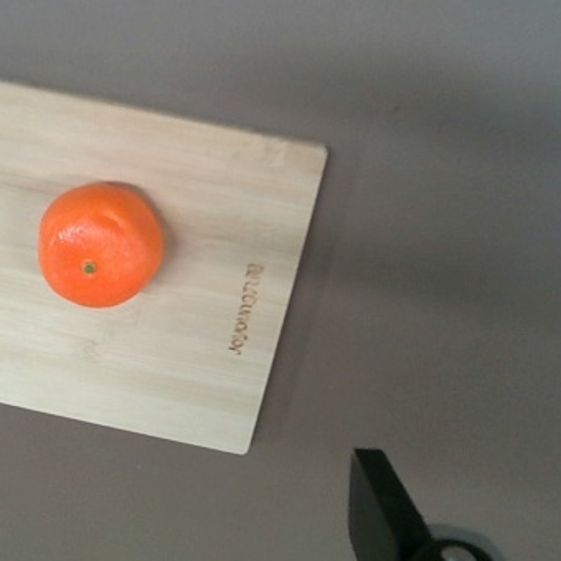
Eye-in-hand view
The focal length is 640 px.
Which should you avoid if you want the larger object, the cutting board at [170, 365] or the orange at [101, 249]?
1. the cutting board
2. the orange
2
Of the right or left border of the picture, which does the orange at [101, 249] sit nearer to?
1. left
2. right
1
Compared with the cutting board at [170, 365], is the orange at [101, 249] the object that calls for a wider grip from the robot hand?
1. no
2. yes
1
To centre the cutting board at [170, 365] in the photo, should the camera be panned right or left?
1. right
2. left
2
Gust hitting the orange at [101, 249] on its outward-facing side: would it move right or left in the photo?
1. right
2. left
1
